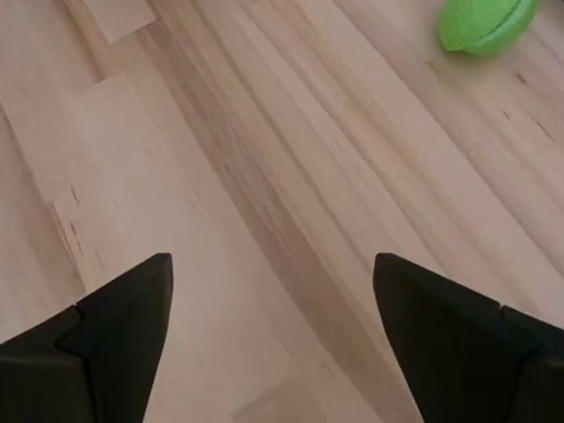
image from the wrist: is it up or down to get on the light green ball seen at (491, 1)
Move up in the image.
How far to go forward till I'm level with the light green ball seen at (491, 1)? No need to be exact.
0.18 m along the approach axis.
How far left or right should I steer the arm to line up with the light green ball seen at (491, 1)? No need to be exact.
Estimate: 0.14 m right.
